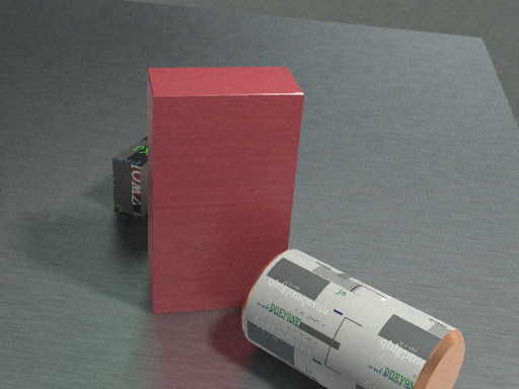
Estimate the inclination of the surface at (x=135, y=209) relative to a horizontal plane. About 90°
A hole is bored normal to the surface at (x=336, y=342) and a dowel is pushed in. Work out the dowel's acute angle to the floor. About 31°
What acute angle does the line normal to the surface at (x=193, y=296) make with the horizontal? About 0°
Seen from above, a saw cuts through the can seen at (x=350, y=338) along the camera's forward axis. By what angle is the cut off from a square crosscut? About 39°
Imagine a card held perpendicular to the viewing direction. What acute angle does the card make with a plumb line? About 30°
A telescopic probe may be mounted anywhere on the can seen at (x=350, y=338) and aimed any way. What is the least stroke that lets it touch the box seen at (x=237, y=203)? About 10 mm
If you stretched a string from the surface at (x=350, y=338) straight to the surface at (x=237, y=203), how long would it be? About 115 mm
